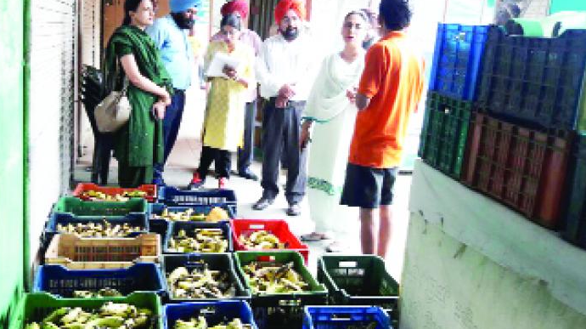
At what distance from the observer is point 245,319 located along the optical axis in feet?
8.80

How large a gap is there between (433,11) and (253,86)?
3.68m

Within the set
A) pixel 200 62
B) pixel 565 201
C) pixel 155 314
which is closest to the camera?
pixel 565 201

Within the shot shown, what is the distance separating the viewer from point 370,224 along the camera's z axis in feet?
12.6

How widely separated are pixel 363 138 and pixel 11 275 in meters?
2.09

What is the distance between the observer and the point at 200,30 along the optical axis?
65.0 ft

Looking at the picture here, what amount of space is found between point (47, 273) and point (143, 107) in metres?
1.94

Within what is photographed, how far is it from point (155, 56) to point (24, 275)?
7.22 feet

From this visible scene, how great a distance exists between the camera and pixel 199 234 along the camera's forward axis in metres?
3.65

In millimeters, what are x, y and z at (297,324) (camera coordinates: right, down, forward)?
(22, 764, 2902)

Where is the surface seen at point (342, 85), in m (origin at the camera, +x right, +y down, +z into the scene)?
(0.37, -0.59, 4.49)

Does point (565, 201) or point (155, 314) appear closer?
point (565, 201)

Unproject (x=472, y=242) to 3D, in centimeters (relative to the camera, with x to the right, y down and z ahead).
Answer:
(62, 27, 212)

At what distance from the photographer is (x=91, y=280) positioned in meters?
2.90

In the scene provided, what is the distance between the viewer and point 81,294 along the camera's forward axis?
280cm

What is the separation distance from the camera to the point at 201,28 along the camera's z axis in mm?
19960

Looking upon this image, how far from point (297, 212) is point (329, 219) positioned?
0.71 m

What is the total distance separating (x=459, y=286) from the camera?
224 cm

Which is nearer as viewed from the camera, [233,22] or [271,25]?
[233,22]

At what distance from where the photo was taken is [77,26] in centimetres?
585

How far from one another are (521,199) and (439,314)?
704mm

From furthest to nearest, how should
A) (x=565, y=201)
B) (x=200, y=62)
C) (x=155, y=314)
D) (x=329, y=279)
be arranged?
(x=200, y=62) > (x=329, y=279) > (x=155, y=314) > (x=565, y=201)
